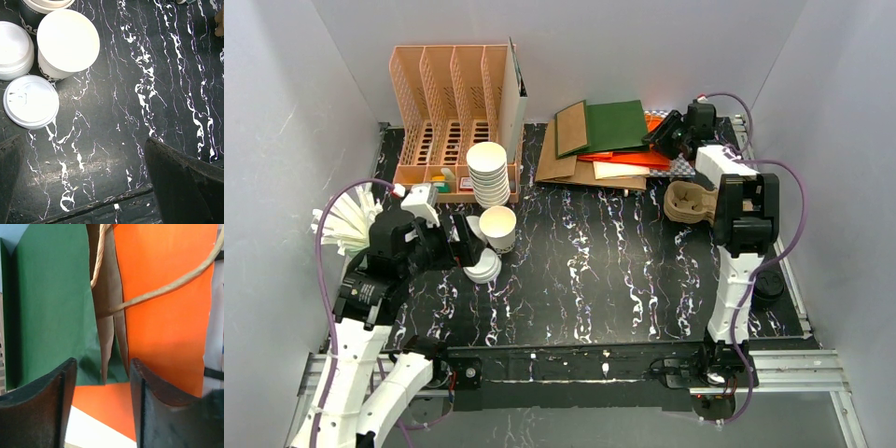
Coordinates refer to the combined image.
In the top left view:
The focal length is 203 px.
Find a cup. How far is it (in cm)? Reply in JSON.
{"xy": [67, 42], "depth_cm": 27.2}
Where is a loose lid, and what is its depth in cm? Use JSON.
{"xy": [31, 101], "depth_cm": 33.4}
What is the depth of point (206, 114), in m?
0.501
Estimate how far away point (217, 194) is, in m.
0.066
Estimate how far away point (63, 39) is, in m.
0.270
